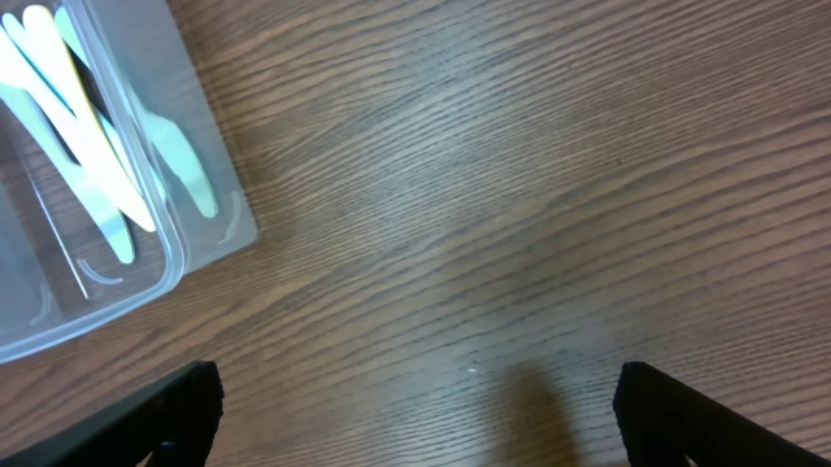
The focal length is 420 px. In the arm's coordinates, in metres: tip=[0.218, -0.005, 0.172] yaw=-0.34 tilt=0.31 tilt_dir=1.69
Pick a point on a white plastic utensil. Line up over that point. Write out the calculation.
White plastic utensil: pixel (79, 129)
Spot straight below the gripper: (453, 243)
Error right in the picture ~ -0.265 m
Error up in the picture ~ 0.076 m
Picture right, in the arm's axes = (cos(yaw), sin(yaw)) = (cos(-0.34), sin(-0.34)) = (0.943, -0.333)
Picture up, in the arm's axes = (-sin(yaw), cos(yaw)) = (0.333, 0.943)
Move = error right * picture right + error up * picture up = -0.265 * (0.943, -0.333) + 0.076 * (0.333, 0.943) = (-0.225, 0.160) m
Goal = tip + move = (0.218, -0.005) + (-0.225, 0.160) = (-0.007, 0.155) m
Length of the move = sqrt((-0.225)**2 + 0.160**2) = 0.276 m
Lined up to begin with (within 0.02 m)? 0.276 >= 0.02, so no
